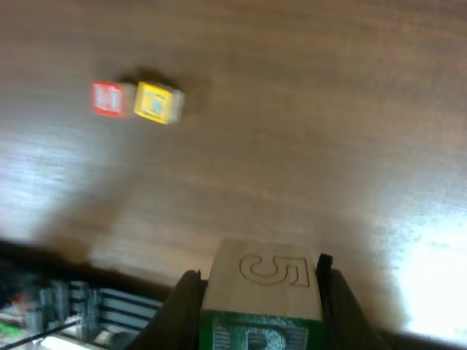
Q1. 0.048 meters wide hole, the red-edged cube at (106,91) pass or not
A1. yes

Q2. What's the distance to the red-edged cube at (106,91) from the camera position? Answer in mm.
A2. About 295 millimeters from the camera.

